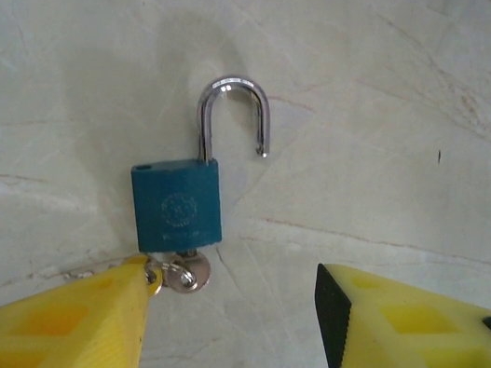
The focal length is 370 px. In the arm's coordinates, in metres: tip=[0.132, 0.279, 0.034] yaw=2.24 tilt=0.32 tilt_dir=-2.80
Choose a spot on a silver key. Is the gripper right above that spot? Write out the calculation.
Silver key: pixel (186, 274)
Spot straight below the gripper: (223, 243)
Offset right in the picture ≈ -0.013 m
Offset up in the picture ≈ -0.008 m
Picture right, in the arm's axes = (cos(yaw), sin(yaw)) = (cos(2.24), sin(2.24)) = (-0.620, 0.784)
Picture up, in the arm's axes = (-sin(yaw), cos(yaw)) = (-0.784, -0.620)
Move = offset right × picture right + offset up × picture up = -0.013 × (-0.620, 0.784) + (-0.008) × (-0.784, -0.620) = (0.014, -0.005) m
New position = tip + move = (0.132, 0.279) + (0.014, -0.005) = (0.146, 0.274) m
Length of the move = √(0.014² + (-0.005)²) = 0.015 m
Lined up (within 0.02 m)? 0.015 < 0.02, so yes
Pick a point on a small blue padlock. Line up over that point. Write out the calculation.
Small blue padlock: pixel (176, 193)
Spot straight below the gripper: (223, 243)
Offset right in the picture ≈ -0.014 m
Offset up in the picture ≈ 0.021 m
Picture right, in the arm's axes = (cos(yaw), sin(yaw)) = (cos(2.24), sin(2.24)) = (-0.620, 0.784)
Picture up, in the arm's axes = (-sin(yaw), cos(yaw)) = (-0.784, -0.620)
Move = offset right × picture right + offset up × picture up = -0.014 × (-0.620, 0.784) + 0.021 × (-0.784, -0.620) = (-0.008, -0.024) m
New position = tip + move = (0.132, 0.279) + (-0.008, -0.024) = (0.124, 0.255) m
Length of the move = √((-0.008)² + (-0.024)²) = 0.025 m
Lined up already (within 0.02 m)? 0.025 ≥ 0.02, so no
